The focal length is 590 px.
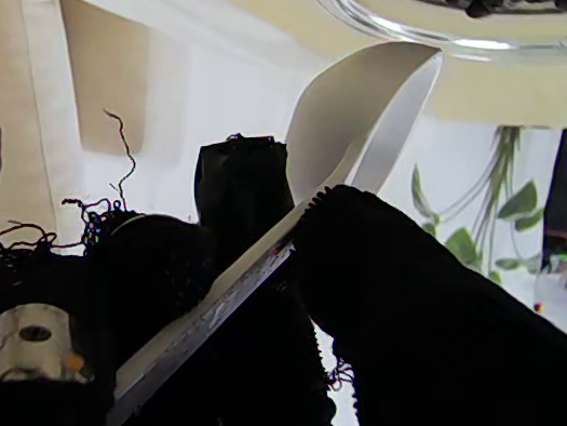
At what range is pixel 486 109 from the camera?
81.9cm

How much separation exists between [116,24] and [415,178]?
56.5cm

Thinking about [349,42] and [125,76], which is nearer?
[125,76]

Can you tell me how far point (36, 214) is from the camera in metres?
0.411

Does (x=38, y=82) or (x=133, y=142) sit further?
(x=133, y=142)

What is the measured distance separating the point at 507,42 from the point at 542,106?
62.1 centimetres

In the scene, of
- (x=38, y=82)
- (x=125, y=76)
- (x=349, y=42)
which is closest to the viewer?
(x=38, y=82)

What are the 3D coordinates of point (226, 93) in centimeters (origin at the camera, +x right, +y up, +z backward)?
(-5.7, 11.7, -57.7)

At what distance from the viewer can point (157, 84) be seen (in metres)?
0.506

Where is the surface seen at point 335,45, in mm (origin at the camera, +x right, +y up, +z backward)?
(50, 176, -646)

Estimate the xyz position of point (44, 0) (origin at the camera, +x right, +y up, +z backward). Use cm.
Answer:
(-17.8, 16.1, -41.4)

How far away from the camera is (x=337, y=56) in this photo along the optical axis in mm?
682

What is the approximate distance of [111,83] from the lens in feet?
1.529

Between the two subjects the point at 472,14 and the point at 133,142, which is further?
the point at 133,142

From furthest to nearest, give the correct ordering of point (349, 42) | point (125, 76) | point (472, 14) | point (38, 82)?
point (349, 42) → point (125, 76) → point (38, 82) → point (472, 14)

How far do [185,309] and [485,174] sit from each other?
3.265ft

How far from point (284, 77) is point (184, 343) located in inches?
23.27

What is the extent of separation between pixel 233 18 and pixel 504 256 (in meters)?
0.701

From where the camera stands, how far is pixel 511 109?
0.801 meters

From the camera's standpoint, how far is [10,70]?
39.2 centimetres

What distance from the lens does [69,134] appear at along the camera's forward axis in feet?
1.417

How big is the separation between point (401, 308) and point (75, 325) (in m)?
0.042

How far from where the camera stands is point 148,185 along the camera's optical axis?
49.9 cm
